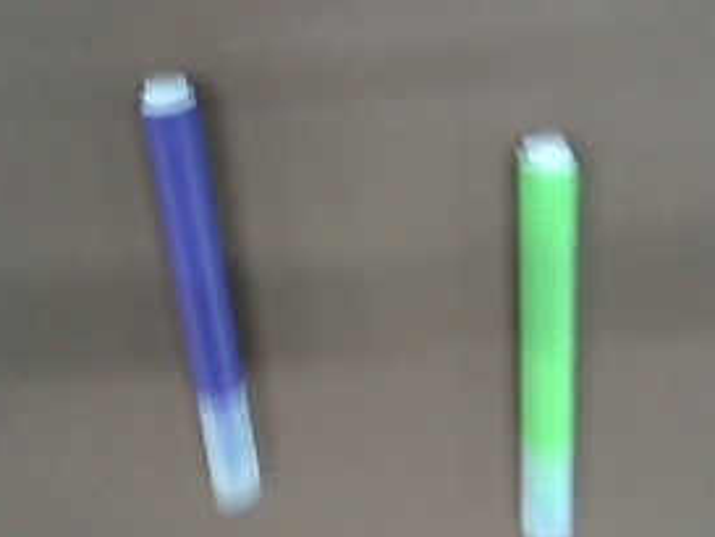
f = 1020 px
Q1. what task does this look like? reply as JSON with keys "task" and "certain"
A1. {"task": "possibly picking up or sorting marker-like sticks", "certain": false}

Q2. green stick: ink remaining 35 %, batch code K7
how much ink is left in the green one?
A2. The green one has 35 % of its ink remaining.

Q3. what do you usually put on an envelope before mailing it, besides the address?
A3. a postage stamp

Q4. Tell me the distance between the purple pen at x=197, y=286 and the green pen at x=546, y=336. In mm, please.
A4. 104 mm

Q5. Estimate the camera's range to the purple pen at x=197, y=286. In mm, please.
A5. 298 mm

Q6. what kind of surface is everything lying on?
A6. plain brownish-grey surface

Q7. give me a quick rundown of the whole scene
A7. Two marker-like sticks with whitish ends lie apart on a plain brownish-grey surface, a purple one on the left and a green one on the right. The image is a bit blurry, and the green one runs to the bottom edge of the frame. No gripper fingers are visible.

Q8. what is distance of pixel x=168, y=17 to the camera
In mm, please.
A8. 275 mm

